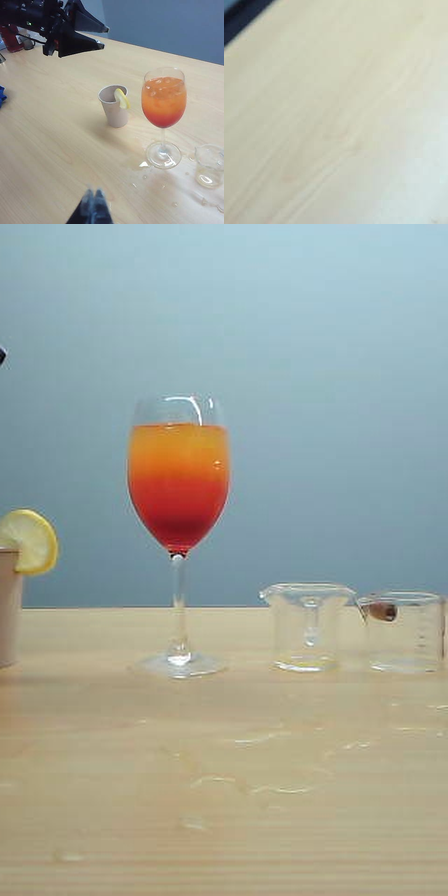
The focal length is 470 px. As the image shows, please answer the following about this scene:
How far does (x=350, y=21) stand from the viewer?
0.529 m

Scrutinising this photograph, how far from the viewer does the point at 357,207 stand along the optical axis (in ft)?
1.272

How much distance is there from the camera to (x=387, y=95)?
17.53 inches

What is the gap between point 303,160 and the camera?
436mm

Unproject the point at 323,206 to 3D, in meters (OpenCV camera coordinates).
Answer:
(-0.009, 0.077, 0.400)

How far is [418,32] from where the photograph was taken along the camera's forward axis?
1.578 feet

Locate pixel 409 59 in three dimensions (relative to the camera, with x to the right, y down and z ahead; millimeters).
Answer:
(72, -52, 463)

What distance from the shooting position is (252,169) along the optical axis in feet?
1.481

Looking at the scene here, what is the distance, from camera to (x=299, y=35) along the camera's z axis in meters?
0.545

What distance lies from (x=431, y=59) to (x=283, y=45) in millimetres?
177

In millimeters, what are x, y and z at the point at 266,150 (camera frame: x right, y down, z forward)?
(-63, 35, 459)

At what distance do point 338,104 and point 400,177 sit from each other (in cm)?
10.6

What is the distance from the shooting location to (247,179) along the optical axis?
17.59 inches

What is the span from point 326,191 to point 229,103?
0.542 ft

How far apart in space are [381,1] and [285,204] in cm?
24.9

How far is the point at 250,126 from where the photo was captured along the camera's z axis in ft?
1.591

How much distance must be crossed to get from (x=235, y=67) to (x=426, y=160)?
10.16 inches
